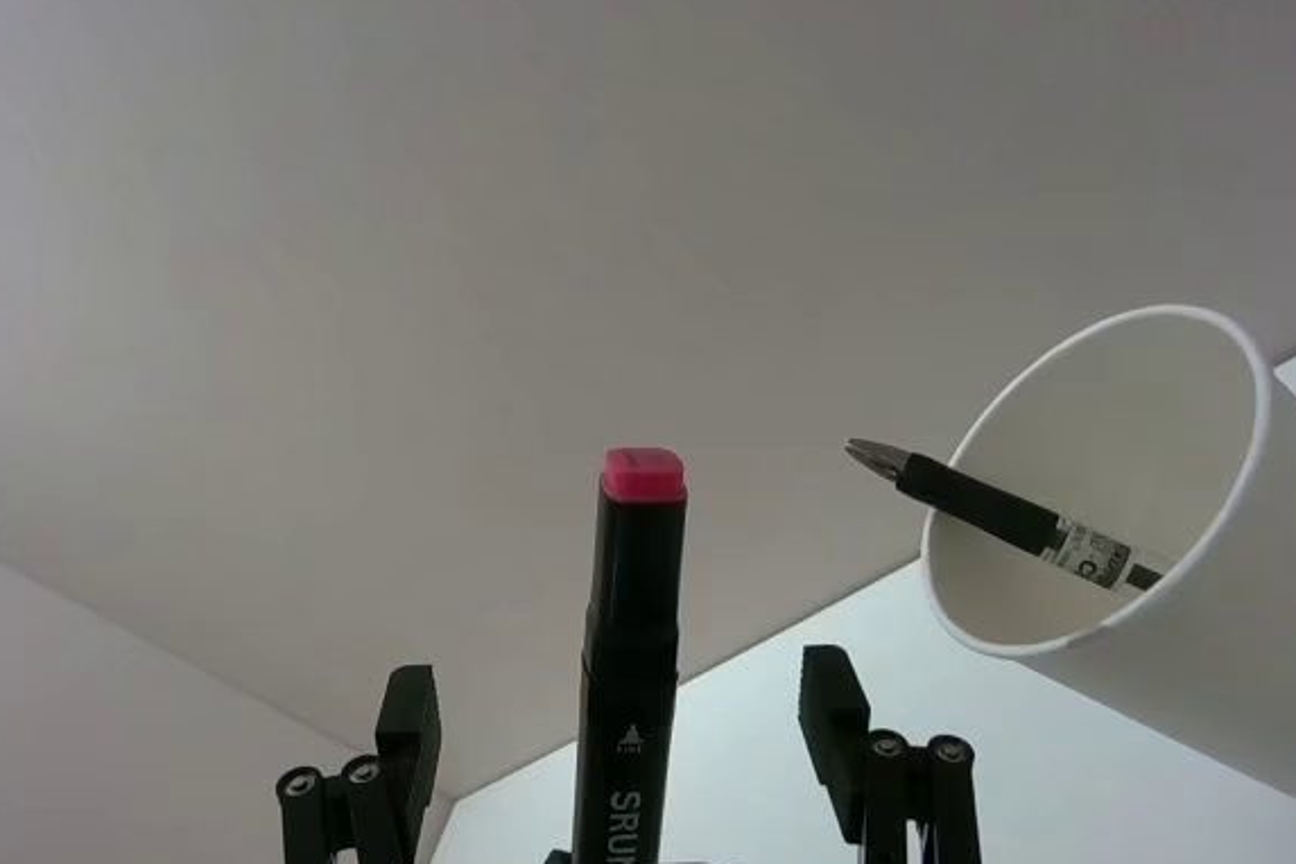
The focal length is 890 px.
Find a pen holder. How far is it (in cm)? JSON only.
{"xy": [1154, 428], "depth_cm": 22.0}
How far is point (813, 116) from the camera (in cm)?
29.7
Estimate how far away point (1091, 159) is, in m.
0.282
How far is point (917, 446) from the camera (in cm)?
39.4
